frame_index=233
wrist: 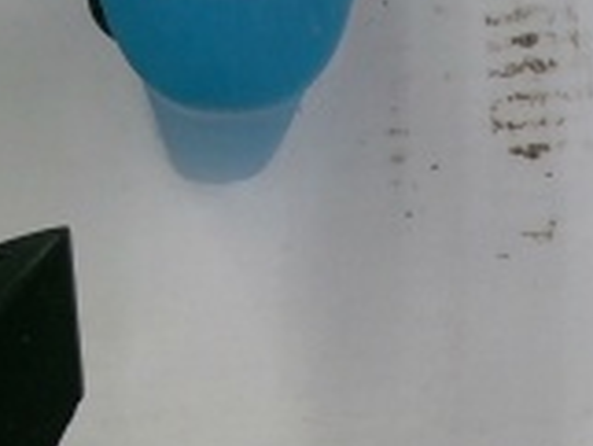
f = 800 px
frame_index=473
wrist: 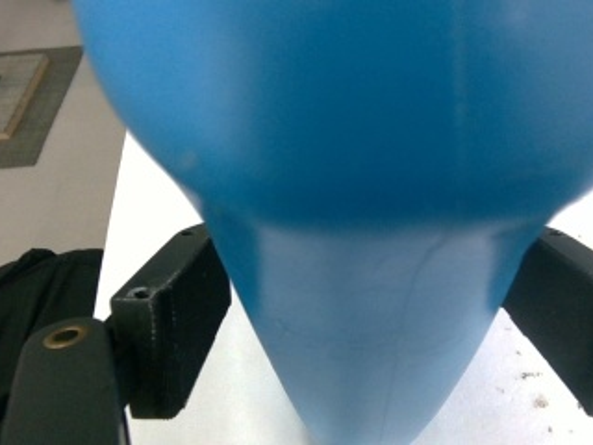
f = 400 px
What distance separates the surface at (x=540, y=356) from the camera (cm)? approximately 15.8 centimetres
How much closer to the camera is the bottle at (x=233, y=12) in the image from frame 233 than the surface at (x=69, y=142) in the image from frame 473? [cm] 108.7 centimetres
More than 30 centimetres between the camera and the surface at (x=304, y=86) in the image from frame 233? no
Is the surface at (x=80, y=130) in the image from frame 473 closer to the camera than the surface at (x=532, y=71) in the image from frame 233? no
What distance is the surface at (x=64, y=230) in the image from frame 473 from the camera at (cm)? approximately 104.3 centimetres
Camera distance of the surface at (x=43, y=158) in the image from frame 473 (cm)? approximately 120.1 centimetres
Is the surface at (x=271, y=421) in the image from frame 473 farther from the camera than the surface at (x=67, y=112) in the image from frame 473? no
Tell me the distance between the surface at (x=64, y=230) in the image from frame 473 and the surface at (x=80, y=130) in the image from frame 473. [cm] approximately 37.3 centimetres
